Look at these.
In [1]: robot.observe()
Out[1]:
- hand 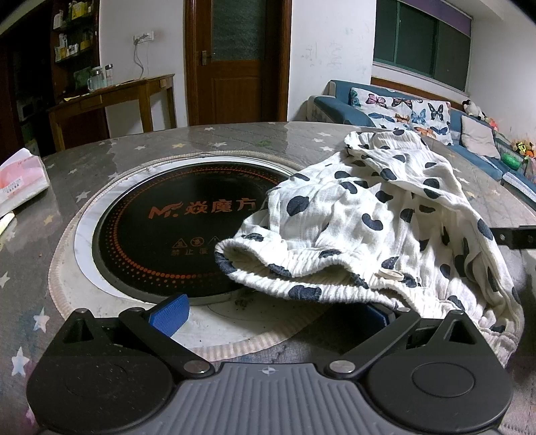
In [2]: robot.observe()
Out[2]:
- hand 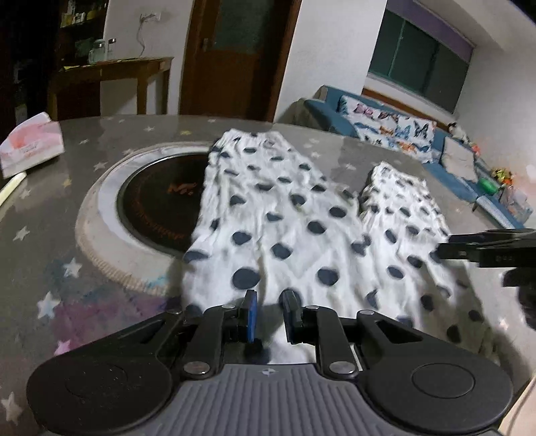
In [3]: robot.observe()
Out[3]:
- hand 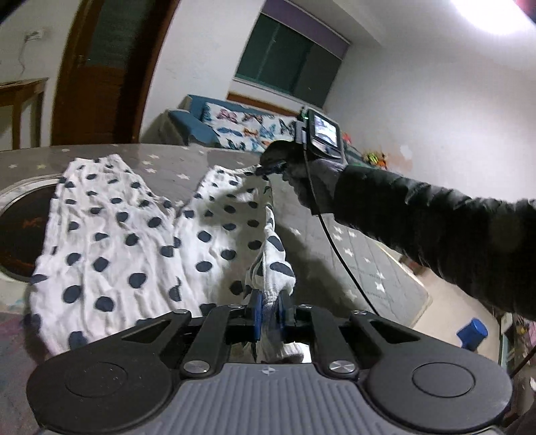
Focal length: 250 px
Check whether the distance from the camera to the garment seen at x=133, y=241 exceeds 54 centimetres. nope
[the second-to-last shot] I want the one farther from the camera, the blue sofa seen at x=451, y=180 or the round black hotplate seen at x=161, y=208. the blue sofa
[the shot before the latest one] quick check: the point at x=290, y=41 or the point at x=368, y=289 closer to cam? the point at x=368, y=289
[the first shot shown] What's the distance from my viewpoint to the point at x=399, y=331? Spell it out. eight centimetres
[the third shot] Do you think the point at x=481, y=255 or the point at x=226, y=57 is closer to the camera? the point at x=481, y=255
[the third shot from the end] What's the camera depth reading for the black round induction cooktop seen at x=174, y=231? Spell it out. twenty-two centimetres
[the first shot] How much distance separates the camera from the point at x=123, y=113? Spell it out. one hundred eighty-one centimetres
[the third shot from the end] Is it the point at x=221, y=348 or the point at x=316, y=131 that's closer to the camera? the point at x=221, y=348
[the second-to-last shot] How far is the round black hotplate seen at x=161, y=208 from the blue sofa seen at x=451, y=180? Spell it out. two hundred fifty-two centimetres
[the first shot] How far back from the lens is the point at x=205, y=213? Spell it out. twenty-four centimetres
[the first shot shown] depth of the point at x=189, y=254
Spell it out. twenty centimetres
